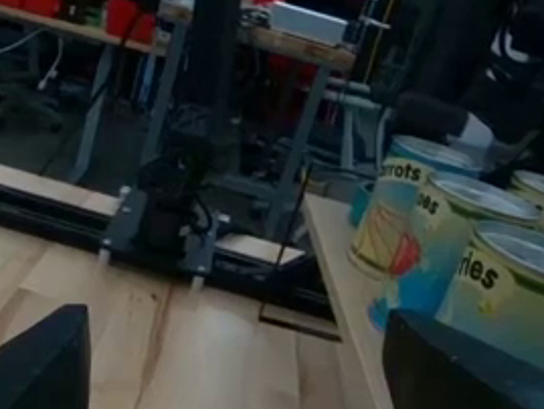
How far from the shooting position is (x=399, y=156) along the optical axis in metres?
0.538

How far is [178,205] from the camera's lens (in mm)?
720

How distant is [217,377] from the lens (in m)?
0.614

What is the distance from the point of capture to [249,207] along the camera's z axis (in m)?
3.399

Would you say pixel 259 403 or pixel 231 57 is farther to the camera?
pixel 231 57

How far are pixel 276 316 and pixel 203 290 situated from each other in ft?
0.302

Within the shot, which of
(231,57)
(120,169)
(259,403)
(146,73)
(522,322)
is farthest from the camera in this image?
(146,73)

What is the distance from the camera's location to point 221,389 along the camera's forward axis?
59.4 cm

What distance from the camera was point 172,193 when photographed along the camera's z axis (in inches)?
27.86

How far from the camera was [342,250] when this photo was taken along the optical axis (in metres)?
0.587

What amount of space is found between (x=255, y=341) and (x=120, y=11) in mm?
2880

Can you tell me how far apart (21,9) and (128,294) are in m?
2.902

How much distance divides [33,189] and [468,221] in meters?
0.646

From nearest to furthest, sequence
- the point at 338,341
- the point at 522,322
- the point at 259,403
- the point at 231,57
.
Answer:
the point at 522,322 < the point at 259,403 < the point at 231,57 < the point at 338,341

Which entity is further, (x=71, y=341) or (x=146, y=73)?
(x=146, y=73)

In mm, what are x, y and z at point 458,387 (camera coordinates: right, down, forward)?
(24, 24, 87)

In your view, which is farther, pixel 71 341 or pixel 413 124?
pixel 413 124

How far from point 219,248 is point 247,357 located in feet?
0.691

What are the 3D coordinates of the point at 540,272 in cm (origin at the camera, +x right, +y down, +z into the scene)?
(12.1, 3.1, 31.3)

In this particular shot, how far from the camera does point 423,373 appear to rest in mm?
96

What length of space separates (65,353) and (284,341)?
65.6 cm

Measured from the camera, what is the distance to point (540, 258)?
34.6 centimetres

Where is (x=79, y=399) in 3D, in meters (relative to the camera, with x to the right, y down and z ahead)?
(-0.028, 0.029, 0.093)
